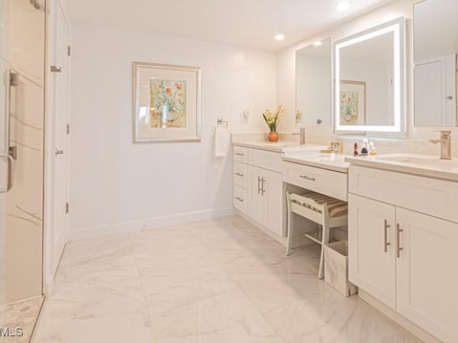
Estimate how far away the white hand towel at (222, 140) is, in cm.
356.8
